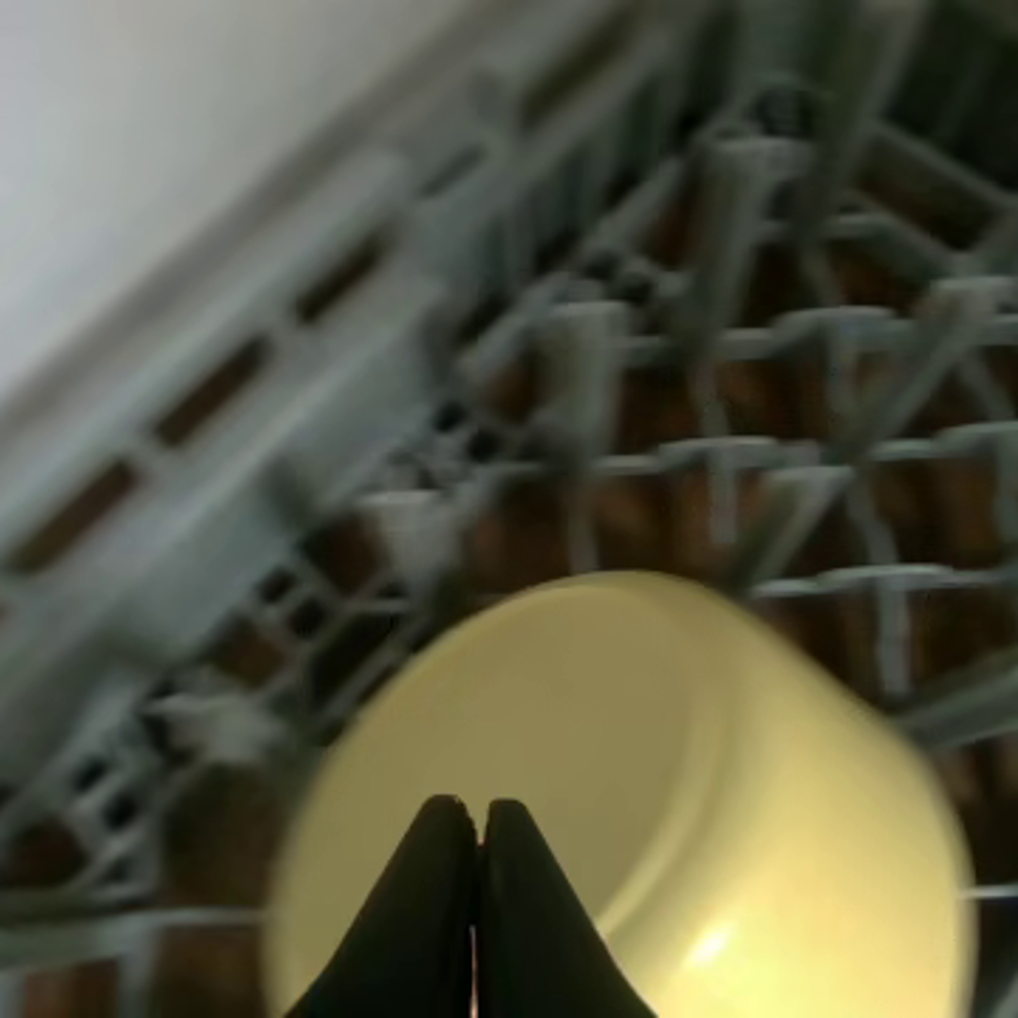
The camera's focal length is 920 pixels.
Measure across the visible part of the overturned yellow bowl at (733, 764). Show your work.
Actual span ≈ 11.6 cm
Edges: (309, 794), (943, 794)
Apparent span = 943 - 309 = 634 px
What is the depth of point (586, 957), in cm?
6.1
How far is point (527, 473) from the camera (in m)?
0.26
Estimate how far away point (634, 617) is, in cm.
16.8
